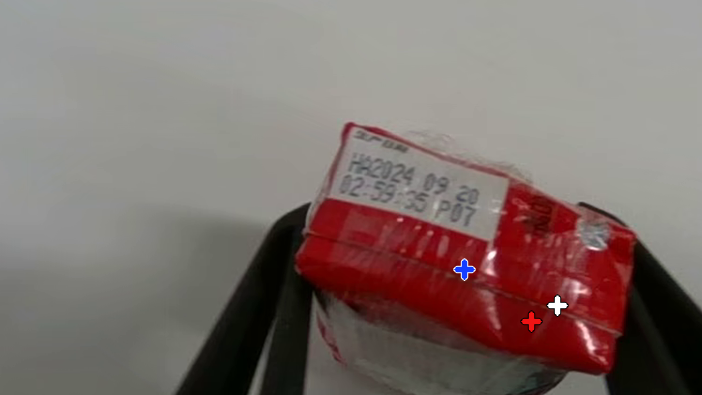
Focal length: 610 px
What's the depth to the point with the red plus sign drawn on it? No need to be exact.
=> 8 cm.
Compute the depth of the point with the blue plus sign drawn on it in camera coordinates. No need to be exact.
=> 8 cm.
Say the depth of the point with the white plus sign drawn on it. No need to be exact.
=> 8 cm.
